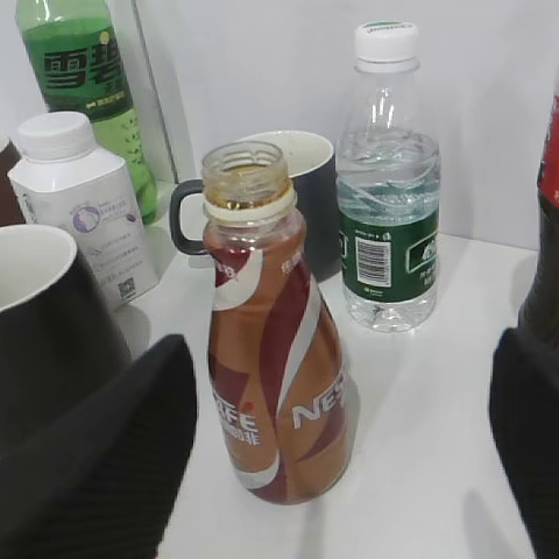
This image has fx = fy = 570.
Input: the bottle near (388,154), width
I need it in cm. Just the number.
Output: 5.5
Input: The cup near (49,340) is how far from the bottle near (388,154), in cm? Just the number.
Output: 18.3
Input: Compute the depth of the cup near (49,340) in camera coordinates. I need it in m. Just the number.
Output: 0.260
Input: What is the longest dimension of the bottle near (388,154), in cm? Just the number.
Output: 16.9
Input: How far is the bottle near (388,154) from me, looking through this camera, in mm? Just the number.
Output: 293
